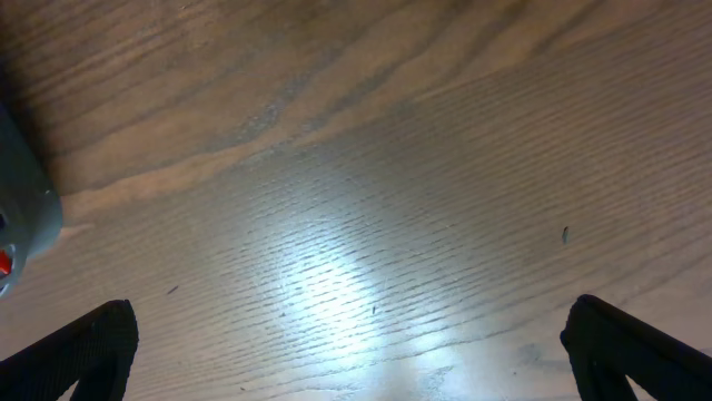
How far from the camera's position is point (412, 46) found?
19.3 centimetres

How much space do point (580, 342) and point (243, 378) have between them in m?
0.247

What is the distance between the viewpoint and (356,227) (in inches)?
8.89

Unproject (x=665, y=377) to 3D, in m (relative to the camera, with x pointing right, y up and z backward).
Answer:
(0.053, -0.030, -0.061)

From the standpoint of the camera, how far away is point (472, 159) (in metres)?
0.209

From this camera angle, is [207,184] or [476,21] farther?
[207,184]

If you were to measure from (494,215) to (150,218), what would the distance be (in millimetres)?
216

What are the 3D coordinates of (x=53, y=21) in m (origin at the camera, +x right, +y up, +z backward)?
(-0.165, 0.098, -0.198)

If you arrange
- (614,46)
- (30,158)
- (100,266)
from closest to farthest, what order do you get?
(614,46) < (30,158) < (100,266)

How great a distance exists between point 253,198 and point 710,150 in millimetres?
265

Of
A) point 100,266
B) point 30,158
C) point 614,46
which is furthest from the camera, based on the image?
point 100,266

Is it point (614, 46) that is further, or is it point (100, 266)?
point (100, 266)

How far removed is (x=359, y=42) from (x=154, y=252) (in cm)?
18.6

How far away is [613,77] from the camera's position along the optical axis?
7.58 inches

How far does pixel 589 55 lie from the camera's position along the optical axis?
0.623 ft

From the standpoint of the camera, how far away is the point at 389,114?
204mm

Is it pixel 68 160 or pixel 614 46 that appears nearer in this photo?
pixel 614 46

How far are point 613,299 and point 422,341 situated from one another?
0.127 meters

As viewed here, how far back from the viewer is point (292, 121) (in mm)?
208

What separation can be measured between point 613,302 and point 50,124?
1.211 ft

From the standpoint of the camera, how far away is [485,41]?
0.625 feet

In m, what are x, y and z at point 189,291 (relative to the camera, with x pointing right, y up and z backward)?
(-0.111, -0.063, -0.245)

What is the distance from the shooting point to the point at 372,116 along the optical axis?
0.205 metres
